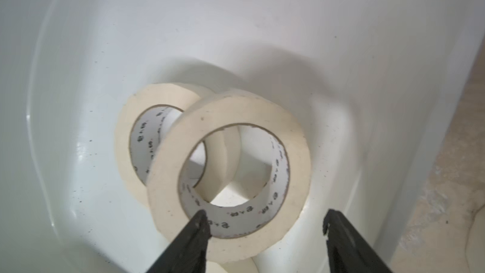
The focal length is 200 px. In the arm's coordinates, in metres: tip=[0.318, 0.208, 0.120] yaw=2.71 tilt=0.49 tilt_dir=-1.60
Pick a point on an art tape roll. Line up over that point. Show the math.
Art tape roll: pixel (248, 226)
Where the gripper would land: (286, 178)
Gap right in the image ≈ -0.029 m
Gap up in the image ≈ -0.035 m
Image right, in the arm's axes = (cos(yaw), sin(yaw)) = (cos(2.71), sin(2.71)) = (-0.908, 0.418)
Image up, in the arm's axes = (-sin(yaw), cos(yaw)) = (-0.418, -0.908)
Move = gap right × image right + gap up × image up = -0.029 × (-0.908, 0.418) + (-0.035) × (-0.418, -0.908) = (0.041, 0.020) m
New position = tip + move = (0.318, 0.208) + (0.041, 0.020) = (0.359, 0.228) m
Distance to move = √(0.041² + 0.020²) = 0.046 m
Lined up to begin with (within 0.02 m)? 0.046 ≥ 0.02, so no
